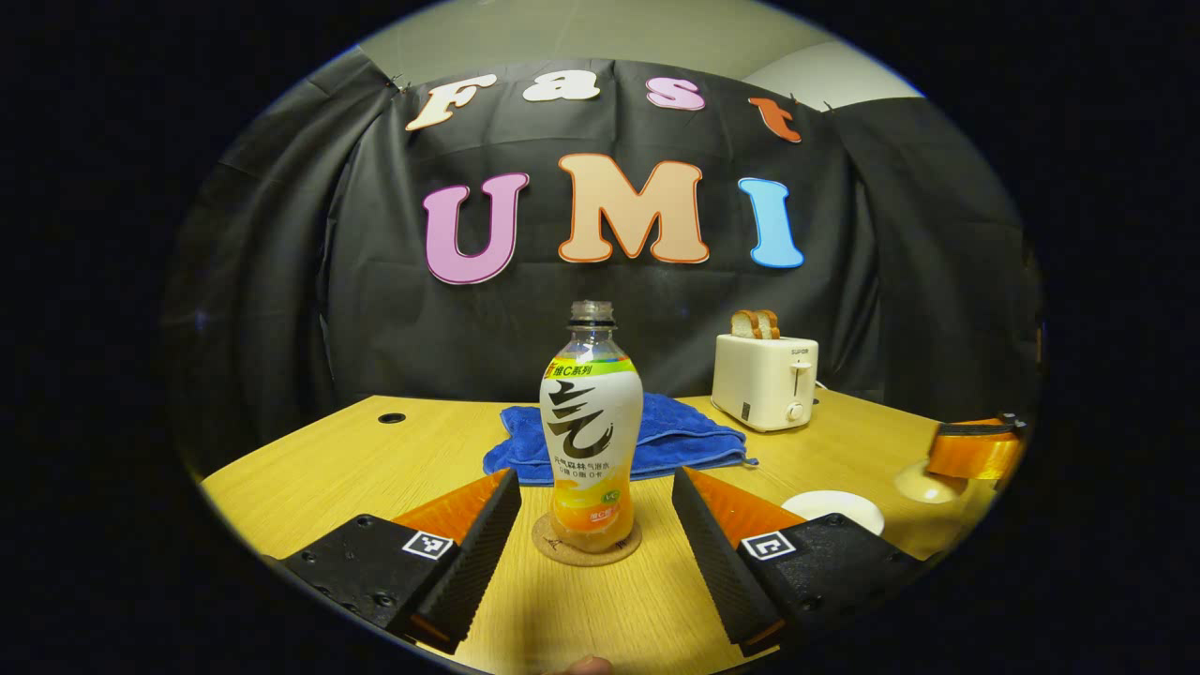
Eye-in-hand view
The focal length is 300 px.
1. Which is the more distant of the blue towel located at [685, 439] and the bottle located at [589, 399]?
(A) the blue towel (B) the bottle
(A) the blue towel
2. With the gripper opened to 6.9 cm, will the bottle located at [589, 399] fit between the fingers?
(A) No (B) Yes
(B) Yes
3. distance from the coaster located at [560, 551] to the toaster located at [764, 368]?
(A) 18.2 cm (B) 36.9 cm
(B) 36.9 cm
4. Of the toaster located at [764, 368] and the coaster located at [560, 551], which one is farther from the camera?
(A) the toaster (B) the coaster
(A) the toaster
